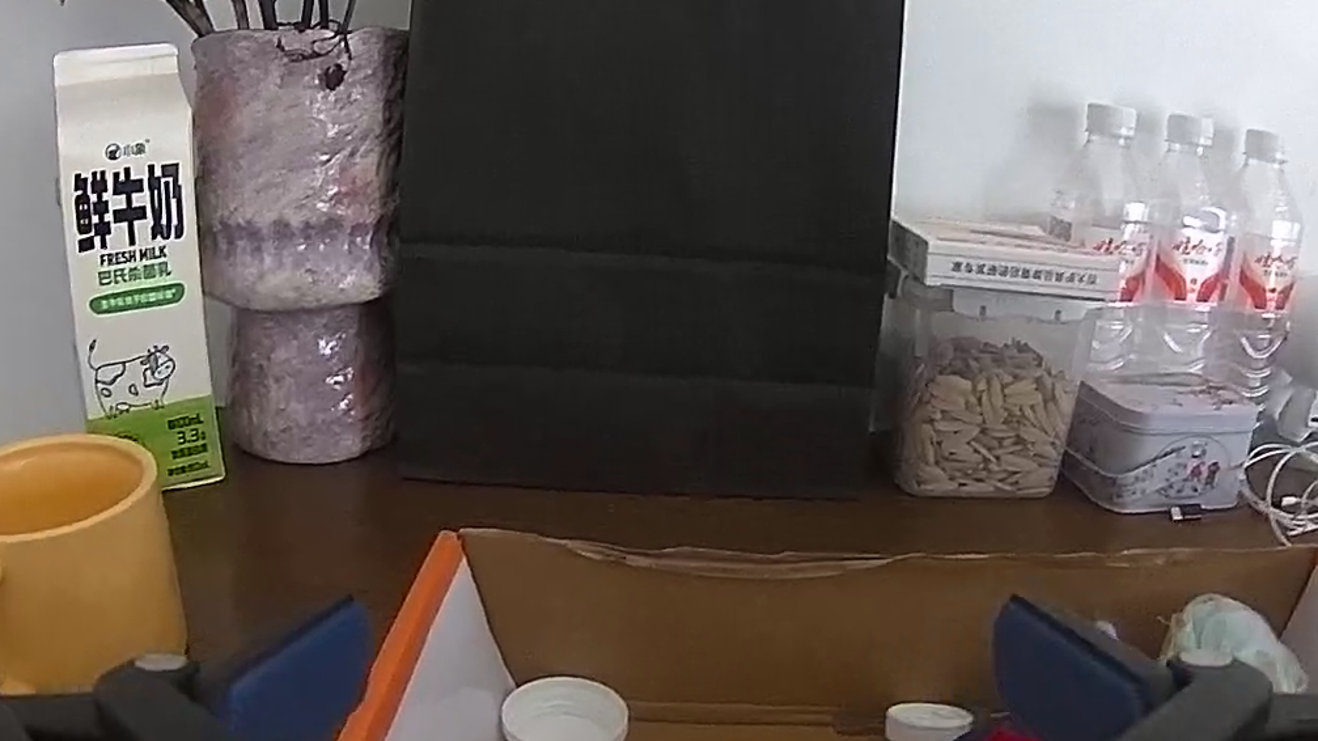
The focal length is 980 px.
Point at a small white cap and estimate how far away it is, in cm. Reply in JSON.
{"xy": [929, 722], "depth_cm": 30.9}
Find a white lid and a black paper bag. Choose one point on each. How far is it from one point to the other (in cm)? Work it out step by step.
White lid: at (563, 728), depth ≈ 29.5 cm
Black paper bag: at (652, 182), depth ≈ 48.5 cm
Difference in the image plane ≈ 20.8 cm
Depth difference = 48.5 - 29.5 = 19.0 cm
Total distance = √(difference in the image plane² + depth difference²) = √(20.8² + 19.0²) = 28.2 cm
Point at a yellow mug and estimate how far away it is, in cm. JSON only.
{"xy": [50, 562], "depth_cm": 26.6}
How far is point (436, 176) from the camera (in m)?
0.48
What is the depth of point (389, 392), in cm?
54.3
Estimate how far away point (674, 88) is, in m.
0.47
